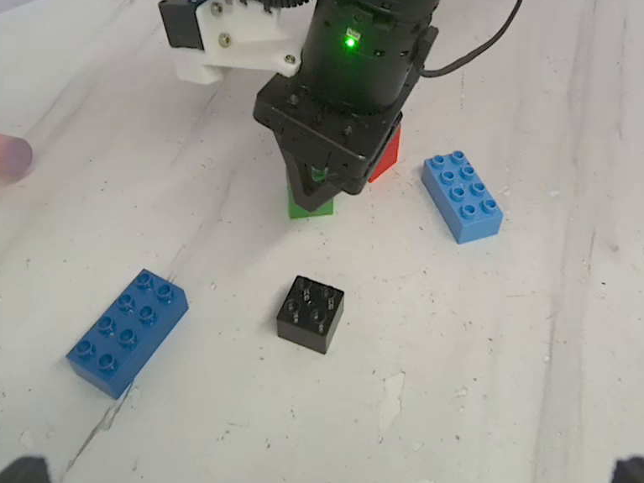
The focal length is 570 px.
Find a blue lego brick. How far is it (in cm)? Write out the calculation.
Position in the image: (147, 311)
Edge pixels: (105, 313), (154, 350)
Span in pixels = √((154 − 105)² + (350 − 313)²) = 61 px
Actual span ≈ 3.5 cm
Depth = focal length × actual span ÷ span in pixels = 570 × 3.5 ÷ 61 = 32.7 cm
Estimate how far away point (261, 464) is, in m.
0.30
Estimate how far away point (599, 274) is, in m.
0.39
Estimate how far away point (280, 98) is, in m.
0.30
